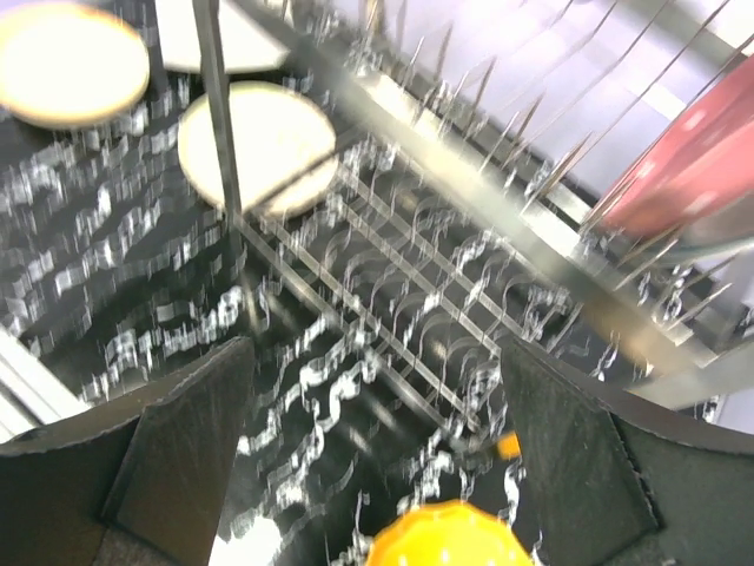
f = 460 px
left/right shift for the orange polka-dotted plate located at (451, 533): 2.9 inches to the right
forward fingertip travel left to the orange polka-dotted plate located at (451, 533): 1.1 inches
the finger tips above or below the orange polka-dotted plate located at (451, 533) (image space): above
